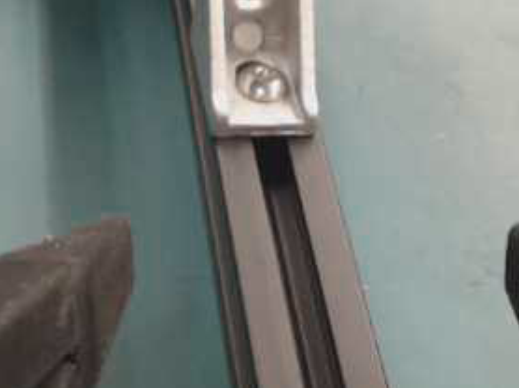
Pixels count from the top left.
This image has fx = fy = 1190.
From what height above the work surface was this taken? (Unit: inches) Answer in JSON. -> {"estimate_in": 7.0}
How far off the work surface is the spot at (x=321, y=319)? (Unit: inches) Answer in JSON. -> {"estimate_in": 1.4}
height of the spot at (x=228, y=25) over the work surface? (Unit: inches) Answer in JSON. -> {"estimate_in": 1.8}
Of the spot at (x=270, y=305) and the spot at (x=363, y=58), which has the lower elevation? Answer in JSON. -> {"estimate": "spot at (x=363, y=58)"}
